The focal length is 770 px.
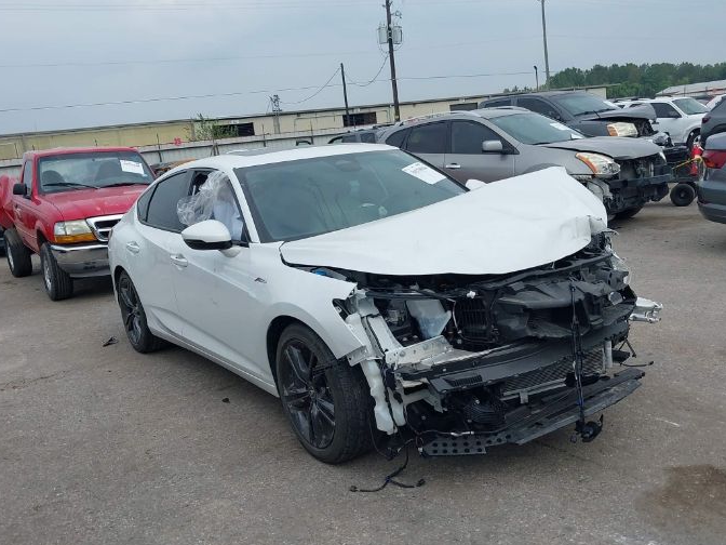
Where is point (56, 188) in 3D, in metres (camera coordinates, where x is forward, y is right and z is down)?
(10.44, -4.17, -1.14)

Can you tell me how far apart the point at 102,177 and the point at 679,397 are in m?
8.36

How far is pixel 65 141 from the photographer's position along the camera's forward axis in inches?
1901

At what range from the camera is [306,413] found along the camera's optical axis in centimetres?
434

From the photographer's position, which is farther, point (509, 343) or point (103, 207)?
point (103, 207)

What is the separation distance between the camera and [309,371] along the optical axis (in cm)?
419

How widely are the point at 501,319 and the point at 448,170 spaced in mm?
7802

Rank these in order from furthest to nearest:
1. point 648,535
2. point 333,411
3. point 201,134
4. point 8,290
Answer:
point 201,134 → point 8,290 → point 333,411 → point 648,535

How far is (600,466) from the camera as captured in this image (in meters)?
3.90

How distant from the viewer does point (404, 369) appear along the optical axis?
3.63 m

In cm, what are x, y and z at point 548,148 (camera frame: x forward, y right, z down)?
(1035, 248, -166)

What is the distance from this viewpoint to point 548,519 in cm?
345

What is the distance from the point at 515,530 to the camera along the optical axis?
11.1ft

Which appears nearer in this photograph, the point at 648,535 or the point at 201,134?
the point at 648,535

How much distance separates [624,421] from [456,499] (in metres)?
1.27

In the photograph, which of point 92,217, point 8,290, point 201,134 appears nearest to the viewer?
point 92,217

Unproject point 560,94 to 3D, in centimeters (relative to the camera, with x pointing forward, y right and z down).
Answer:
(1588, 405, -365)

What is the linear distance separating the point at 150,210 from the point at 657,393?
420 cm

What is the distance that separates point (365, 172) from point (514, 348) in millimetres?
2076

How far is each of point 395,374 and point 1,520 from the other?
224cm

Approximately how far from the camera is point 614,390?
401 cm

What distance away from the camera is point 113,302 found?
9647 millimetres

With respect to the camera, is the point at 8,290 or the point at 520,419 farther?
the point at 8,290
